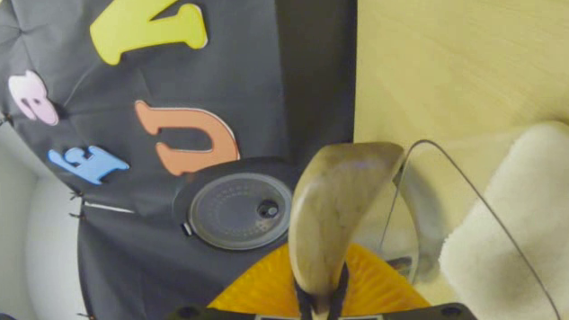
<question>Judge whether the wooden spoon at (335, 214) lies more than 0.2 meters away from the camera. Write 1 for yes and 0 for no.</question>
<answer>0</answer>
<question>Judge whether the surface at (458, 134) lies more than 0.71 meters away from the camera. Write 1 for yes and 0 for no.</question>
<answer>0</answer>
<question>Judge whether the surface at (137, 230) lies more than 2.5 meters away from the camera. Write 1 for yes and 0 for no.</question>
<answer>0</answer>
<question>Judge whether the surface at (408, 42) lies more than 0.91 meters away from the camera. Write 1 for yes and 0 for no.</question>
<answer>0</answer>
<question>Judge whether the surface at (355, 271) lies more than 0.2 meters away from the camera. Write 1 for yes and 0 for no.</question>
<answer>0</answer>
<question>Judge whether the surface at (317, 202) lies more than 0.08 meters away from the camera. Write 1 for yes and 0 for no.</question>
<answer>1</answer>
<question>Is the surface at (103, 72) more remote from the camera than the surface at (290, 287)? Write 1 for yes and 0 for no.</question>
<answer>1</answer>
